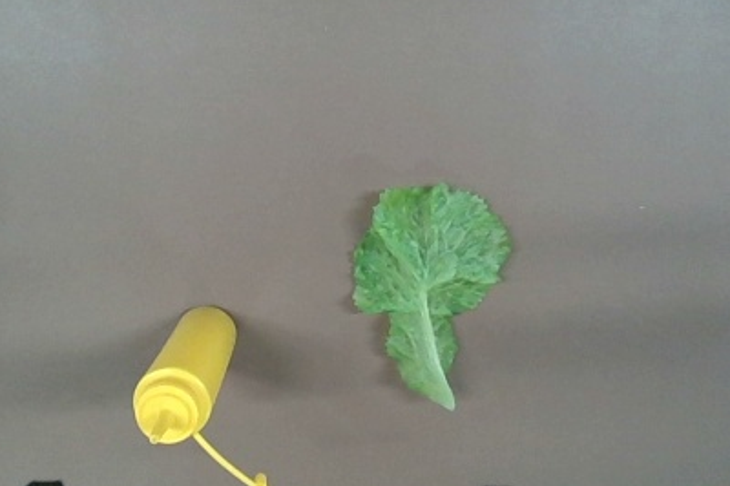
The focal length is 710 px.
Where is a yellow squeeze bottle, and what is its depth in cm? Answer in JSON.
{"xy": [177, 390], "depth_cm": 41.9}
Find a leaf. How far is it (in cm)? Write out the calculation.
Pixel: (433, 253)
Edges: (394, 356), (456, 190)
Size in the image = √((456 − 394)² + (356 − 190)²) = 177 px
Physical size ≈ 13.7 cm
Depth = focal length × physical size ÷ size in the image = 710 × 13.7 ÷ 177 = 55.0 cm
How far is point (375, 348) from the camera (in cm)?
57.0
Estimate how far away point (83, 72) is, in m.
0.519
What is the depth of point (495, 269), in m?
0.541
